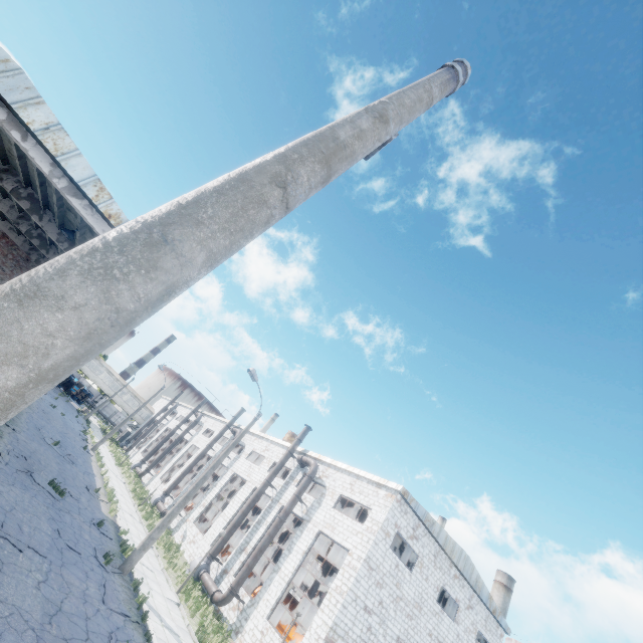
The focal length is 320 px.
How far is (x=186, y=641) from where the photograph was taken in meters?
13.3

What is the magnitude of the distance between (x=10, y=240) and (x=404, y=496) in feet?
110

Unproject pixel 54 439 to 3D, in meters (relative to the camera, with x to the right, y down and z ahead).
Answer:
(-20.15, 8.92, 24.28)

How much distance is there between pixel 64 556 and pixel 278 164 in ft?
52.8

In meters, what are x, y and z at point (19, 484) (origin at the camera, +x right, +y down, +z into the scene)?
(-12.63, 6.83, 13.45)

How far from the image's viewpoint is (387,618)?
59.4 ft

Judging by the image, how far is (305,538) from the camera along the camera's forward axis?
67.7 ft

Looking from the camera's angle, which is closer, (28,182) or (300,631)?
(28,182)

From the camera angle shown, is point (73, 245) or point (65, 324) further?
point (73, 245)

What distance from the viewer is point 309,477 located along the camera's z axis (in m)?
23.1

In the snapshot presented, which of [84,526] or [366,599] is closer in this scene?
[84,526]

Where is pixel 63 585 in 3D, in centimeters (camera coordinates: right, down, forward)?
(-800, 818, 998)

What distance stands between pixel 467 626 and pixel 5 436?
1245 inches

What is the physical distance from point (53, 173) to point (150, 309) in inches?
484

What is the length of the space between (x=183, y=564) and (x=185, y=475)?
12.0 metres

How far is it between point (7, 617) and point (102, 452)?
36156 millimetres

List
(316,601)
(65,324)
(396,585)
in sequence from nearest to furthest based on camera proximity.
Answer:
(65,324), (396,585), (316,601)

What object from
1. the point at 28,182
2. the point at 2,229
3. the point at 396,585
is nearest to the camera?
the point at 28,182

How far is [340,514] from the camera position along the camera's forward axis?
2059cm

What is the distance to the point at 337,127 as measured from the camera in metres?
2.13

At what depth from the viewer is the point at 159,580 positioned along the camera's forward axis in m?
16.8

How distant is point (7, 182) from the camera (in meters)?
14.5

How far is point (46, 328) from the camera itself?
108 cm
